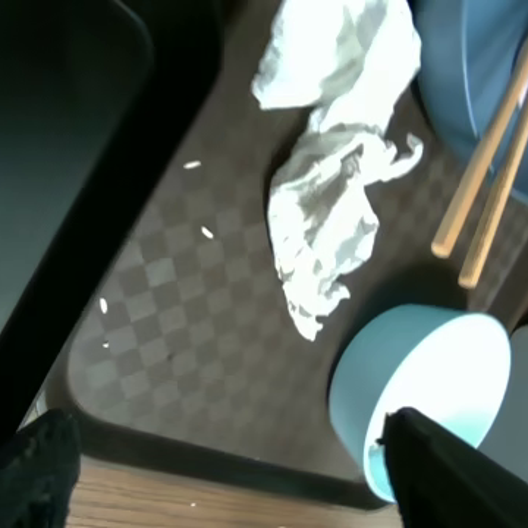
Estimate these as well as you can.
Is more or less of the blue plate seen at column 453, row 27 found on the photo's left half than on its right half?
=> Less
Would a small leftward step of the gripper, as seen by the wrist camera, shrink its side-to-side gap to the white tissue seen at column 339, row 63?
=> No
